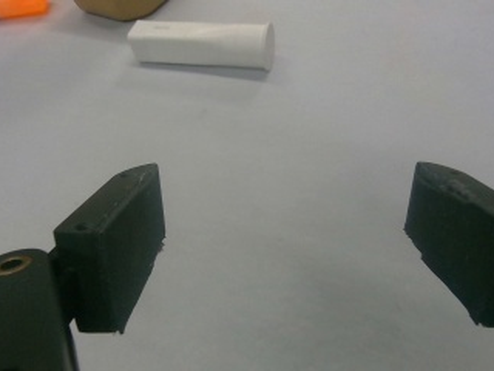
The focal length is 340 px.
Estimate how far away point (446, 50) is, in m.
0.208
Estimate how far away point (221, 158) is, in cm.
17.2
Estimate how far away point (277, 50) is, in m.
0.220
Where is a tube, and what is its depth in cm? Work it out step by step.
Location: (201, 44)
Edges: (130, 43), (273, 47)
Span in the image = √((273 - 130)² + (47 - 43)²) = 143 px
True span ≈ 8.9 cm
Distance from the camera = focal length · true span / span in the image = 340 · 8.9 / 143 = 21.2 cm
